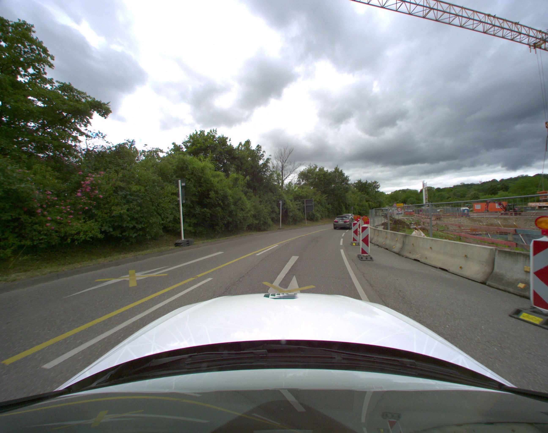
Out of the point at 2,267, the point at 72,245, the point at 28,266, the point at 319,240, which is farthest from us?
the point at 319,240

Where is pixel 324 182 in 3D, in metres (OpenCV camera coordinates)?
(9.41, -6.57, 41.89)

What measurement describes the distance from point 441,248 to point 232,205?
1067 cm

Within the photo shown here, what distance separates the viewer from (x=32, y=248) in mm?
6534

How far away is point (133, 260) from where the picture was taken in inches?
265

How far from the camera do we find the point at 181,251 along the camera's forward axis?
8.71 m

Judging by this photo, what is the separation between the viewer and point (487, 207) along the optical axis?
5.33 m

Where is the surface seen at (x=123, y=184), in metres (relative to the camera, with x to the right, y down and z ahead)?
(-5.48, -1.07, 7.28)

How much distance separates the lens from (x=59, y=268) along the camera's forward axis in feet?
18.3

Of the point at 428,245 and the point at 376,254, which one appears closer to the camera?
the point at 428,245

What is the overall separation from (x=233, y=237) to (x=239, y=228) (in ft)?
9.89

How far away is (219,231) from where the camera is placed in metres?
14.4

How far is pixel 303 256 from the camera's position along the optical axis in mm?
7762

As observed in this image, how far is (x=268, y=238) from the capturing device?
13.4m

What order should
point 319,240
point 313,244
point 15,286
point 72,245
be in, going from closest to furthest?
point 15,286 < point 72,245 < point 313,244 < point 319,240

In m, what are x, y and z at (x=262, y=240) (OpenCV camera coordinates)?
(-0.94, 1.51, 12.23)

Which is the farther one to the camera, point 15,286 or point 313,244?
point 313,244

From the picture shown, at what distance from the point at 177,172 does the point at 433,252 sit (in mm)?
12078

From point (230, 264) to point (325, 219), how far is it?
32281 mm

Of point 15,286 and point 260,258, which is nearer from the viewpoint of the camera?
point 15,286

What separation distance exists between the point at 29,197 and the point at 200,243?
19.0 feet

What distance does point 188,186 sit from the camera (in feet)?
36.4

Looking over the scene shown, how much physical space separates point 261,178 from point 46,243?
17499 millimetres
